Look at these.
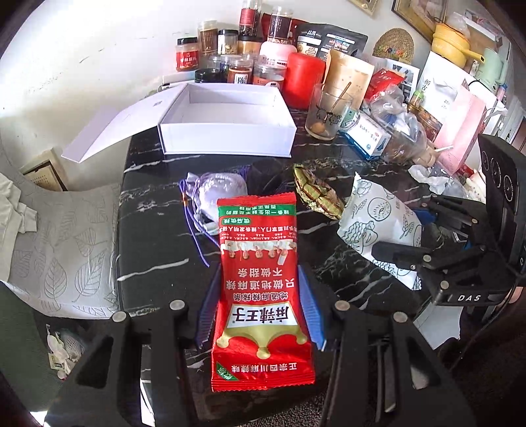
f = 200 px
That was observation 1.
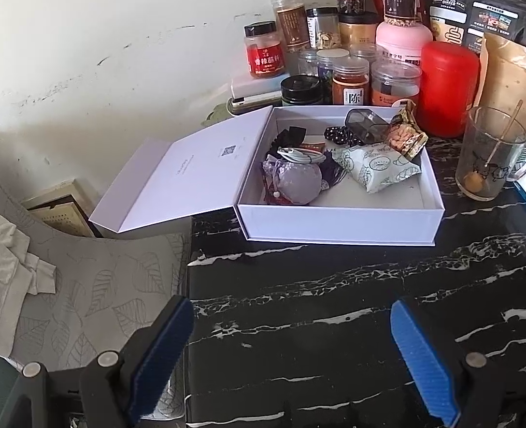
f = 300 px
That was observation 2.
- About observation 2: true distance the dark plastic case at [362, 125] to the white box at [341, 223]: 15.8 centimetres.
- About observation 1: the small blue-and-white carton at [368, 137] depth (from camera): 38.4 centimetres.
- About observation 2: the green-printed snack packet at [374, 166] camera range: 34.8 centimetres.
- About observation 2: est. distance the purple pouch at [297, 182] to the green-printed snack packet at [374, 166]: 9.9 centimetres.
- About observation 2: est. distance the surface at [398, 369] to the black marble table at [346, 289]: 10.3 centimetres.
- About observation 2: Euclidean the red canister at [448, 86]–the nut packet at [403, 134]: 13.7 centimetres.
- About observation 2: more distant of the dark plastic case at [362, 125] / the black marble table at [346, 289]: The dark plastic case.
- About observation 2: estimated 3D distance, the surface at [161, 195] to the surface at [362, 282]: 30.4 centimetres.
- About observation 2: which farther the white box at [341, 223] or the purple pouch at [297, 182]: The purple pouch.
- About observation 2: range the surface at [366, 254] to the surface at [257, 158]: 18.7 centimetres.
